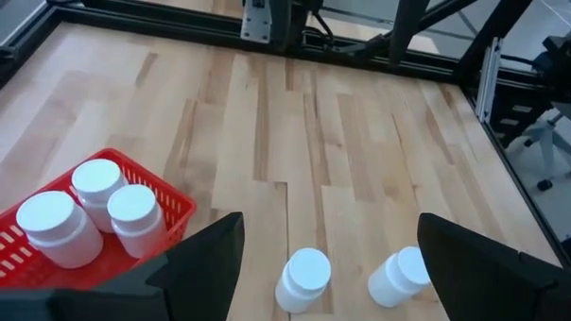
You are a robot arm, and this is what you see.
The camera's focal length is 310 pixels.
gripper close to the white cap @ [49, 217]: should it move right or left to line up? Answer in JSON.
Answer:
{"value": "left"}
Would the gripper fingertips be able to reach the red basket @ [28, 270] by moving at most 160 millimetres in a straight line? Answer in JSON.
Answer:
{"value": false}
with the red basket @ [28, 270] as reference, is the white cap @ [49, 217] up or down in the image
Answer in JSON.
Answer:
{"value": "up"}
